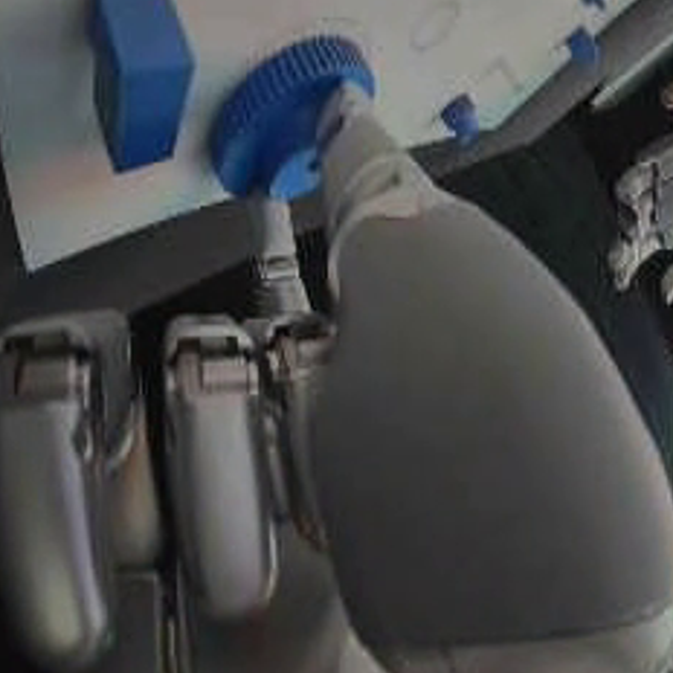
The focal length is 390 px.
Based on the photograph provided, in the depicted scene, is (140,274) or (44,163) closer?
(44,163)

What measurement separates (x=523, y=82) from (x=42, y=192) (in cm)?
32.7

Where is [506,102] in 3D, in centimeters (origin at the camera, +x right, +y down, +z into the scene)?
(15.0, -16.5, 29.8)

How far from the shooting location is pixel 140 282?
196mm

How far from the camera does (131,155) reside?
6.3cm

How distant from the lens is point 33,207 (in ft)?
0.296

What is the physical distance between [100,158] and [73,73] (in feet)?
0.099

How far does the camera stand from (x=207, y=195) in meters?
0.154

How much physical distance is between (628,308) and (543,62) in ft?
6.140

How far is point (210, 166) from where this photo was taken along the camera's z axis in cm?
13.7

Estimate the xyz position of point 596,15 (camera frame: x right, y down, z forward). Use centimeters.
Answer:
(19.3, -19.0, 20.8)

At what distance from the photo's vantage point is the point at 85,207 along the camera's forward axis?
0.354 ft

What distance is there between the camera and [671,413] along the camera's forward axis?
5.270 ft

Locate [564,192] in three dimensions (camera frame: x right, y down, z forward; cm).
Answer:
(104.2, -51.3, 153.4)

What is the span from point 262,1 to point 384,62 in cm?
7.3

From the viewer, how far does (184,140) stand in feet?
0.368

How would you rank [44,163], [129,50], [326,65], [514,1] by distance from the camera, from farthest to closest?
1. [514,1]
2. [326,65]
3. [44,163]
4. [129,50]

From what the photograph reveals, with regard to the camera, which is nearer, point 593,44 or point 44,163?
point 44,163

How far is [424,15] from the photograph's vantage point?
122 millimetres

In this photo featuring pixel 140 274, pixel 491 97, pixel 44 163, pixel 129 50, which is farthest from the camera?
pixel 491 97

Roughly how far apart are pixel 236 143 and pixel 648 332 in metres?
2.384

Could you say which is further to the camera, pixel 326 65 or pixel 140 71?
pixel 326 65

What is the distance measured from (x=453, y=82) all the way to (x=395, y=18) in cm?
9.5
